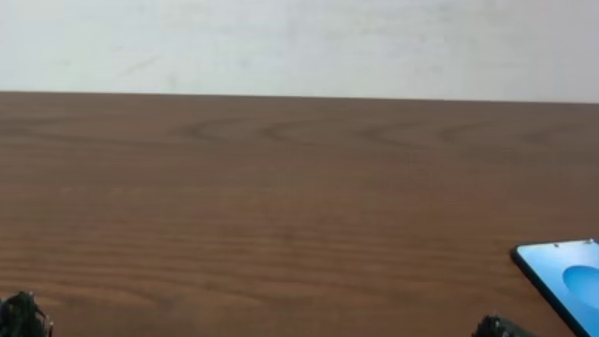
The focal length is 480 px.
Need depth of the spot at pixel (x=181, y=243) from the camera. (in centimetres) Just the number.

36.6

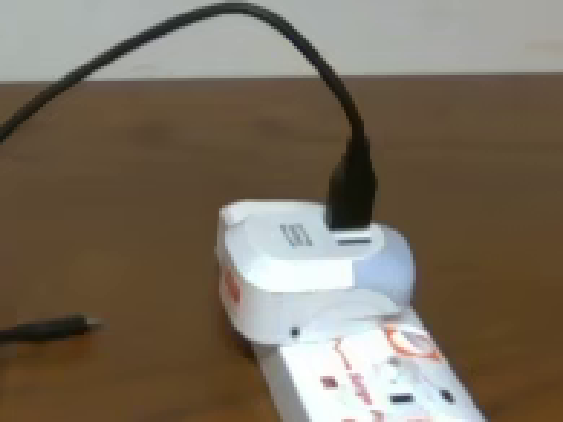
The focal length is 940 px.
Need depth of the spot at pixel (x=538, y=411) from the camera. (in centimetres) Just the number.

38.2

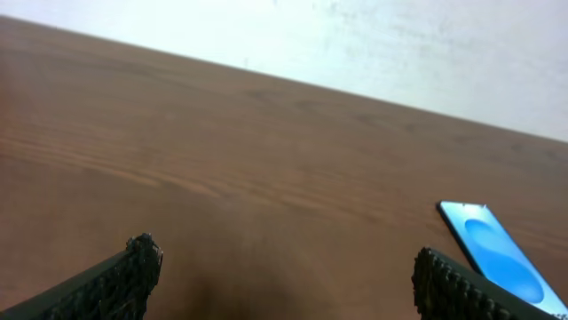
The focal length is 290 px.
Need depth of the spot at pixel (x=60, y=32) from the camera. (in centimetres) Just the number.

52.9

